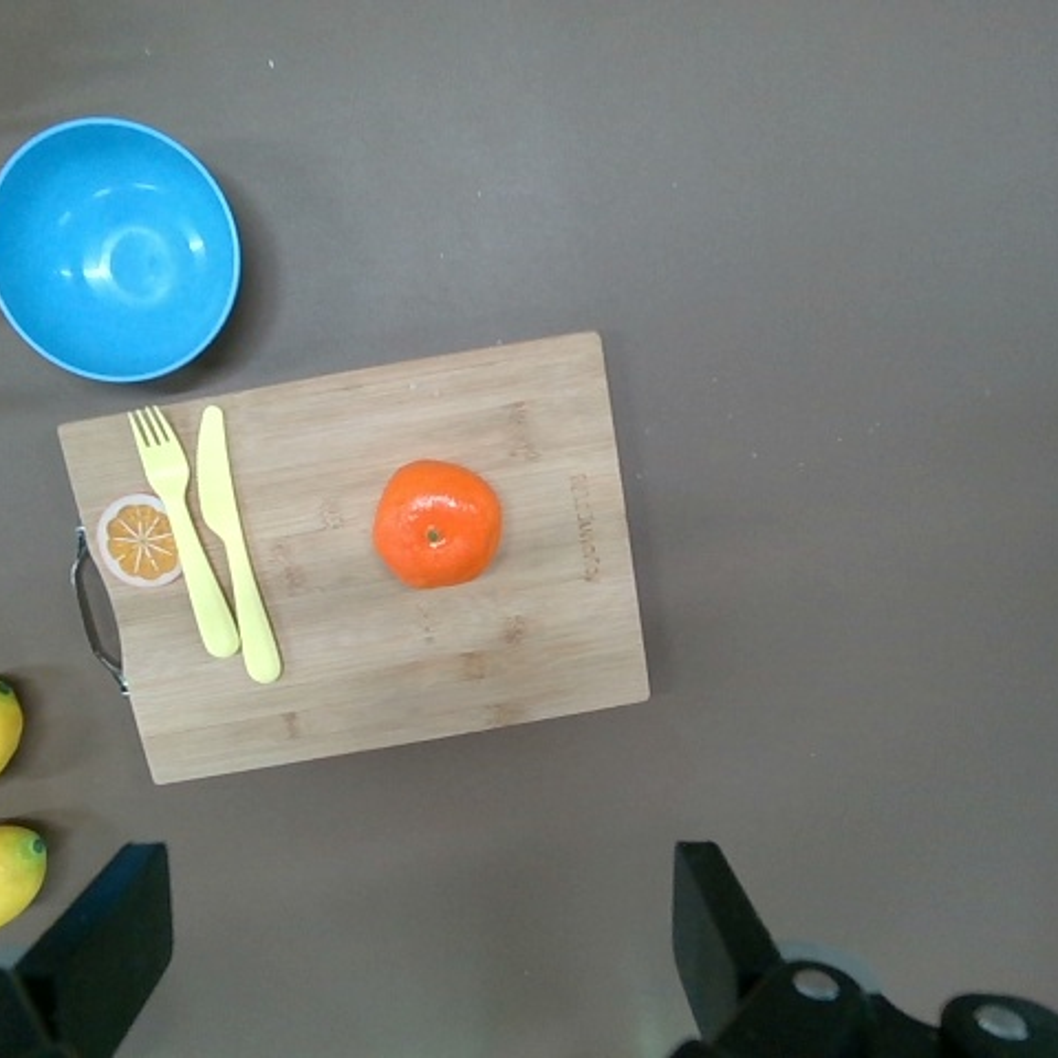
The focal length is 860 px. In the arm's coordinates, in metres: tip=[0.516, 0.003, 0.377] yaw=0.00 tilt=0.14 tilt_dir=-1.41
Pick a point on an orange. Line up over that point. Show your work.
Orange: at (439, 512)
Where the gripper would land: (446, 522)
Offset right in the image ≈ -0.003 m
Offset up in the image ≈ 0.005 m
Image right, in the arm's axes = (cos(yaw), sin(yaw)) = (cos(0.00), sin(0.00)) = (1.000, 0.000)
Image up, in the arm's axes = (-sin(yaw), cos(yaw)) = (0.000, 1.000)
Move = offset right × image right + offset up × image up = -0.003 × (1.000, 0.000) + 0.005 × (0.000, 1.000) = (-0.003, 0.005) m
New position = tip + move = (0.516, 0.003) + (-0.003, 0.005) = (0.513, 0.008) m
Distance to move = √((-0.003)² + 0.005²) = 0.006 m
Lined up already (within 0.02 m)? 0.006 < 0.02, so yes
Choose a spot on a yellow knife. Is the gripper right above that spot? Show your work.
Yellow knife: at (214, 468)
Where the gripper would land: (446, 522)
Offset right in the image ≈ -0.139 m
Offset up in the image ≈ 0.025 m
Image right, in the arm's axes = (cos(yaw), sin(yaw)) = (cos(0.00), sin(0.00)) = (1.000, 0.000)
Image up, in the arm's axes = (-sin(yaw), cos(yaw)) = (0.000, 1.000)
Move = offset right × image right + offset up × image up = -0.139 × (1.000, 0.000) + 0.025 × (0.000, 1.000) = (-0.139, 0.025) m
New position = tip + move = (0.516, 0.003) + (-0.139, 0.025) = (0.377, 0.028) m
Distance to move = √((-0.139)² + 0.025²) = 0.141 m
Lined up (within 0.02 m)? 0.141 ≥ 0.02, so no
